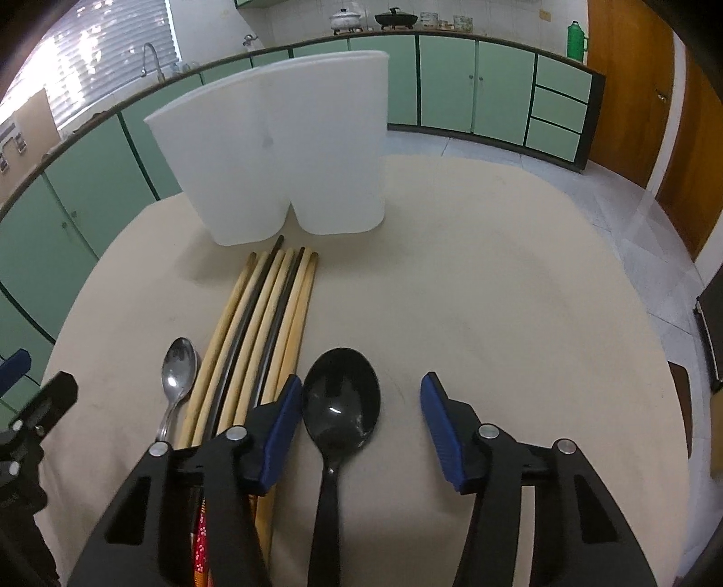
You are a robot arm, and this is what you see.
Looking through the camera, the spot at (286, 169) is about 15.3 cm away.
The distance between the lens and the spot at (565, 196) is 22.1 cm.
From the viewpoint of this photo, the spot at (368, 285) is 16.7 cm away.
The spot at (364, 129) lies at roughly 13.1 cm from the camera.
